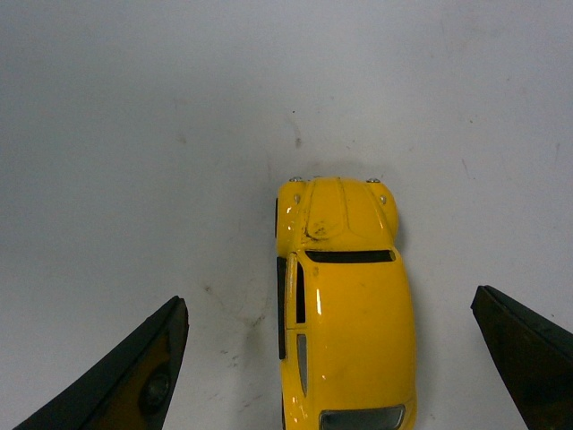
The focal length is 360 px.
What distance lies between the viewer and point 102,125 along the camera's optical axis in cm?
15.7

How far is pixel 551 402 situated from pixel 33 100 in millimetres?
210

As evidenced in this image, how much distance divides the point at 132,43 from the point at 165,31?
0.056 ft

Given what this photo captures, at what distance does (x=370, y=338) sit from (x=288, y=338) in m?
0.027

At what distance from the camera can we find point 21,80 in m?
0.162

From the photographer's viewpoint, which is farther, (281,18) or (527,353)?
(281,18)

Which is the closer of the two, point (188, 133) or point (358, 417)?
point (358, 417)

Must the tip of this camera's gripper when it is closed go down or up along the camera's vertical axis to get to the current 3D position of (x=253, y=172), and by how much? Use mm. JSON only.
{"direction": "up", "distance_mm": 43}

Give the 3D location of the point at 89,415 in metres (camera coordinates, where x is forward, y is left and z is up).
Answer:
(0.060, 0.034, -0.033)

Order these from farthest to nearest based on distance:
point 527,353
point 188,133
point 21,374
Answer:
1. point 188,133
2. point 21,374
3. point 527,353

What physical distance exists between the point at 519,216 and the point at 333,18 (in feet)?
0.458

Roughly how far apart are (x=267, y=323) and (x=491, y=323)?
0.253 ft

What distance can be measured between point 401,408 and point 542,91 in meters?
0.186

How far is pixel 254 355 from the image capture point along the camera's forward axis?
134mm

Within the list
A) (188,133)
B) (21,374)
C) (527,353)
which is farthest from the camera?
(188,133)

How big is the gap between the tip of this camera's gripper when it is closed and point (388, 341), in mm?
25

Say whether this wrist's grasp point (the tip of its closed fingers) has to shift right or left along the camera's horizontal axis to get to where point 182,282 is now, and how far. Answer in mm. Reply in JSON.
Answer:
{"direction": "left", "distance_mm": 49}

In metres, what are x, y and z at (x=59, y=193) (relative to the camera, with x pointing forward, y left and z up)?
(0.146, 0.094, 0.010)

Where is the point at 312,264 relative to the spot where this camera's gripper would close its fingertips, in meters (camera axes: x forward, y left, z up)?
(0.009, 0.000, 0.009)

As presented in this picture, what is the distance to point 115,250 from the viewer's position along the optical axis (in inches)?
5.54

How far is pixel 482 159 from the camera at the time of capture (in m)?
0.174

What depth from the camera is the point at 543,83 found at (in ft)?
0.634

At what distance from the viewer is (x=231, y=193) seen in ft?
0.505

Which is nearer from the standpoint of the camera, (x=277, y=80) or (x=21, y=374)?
(x=21, y=374)

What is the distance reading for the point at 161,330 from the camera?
3.20 inches

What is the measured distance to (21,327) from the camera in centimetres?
13.0

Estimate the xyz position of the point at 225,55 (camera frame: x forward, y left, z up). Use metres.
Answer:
(0.177, 0.031, 0.082)
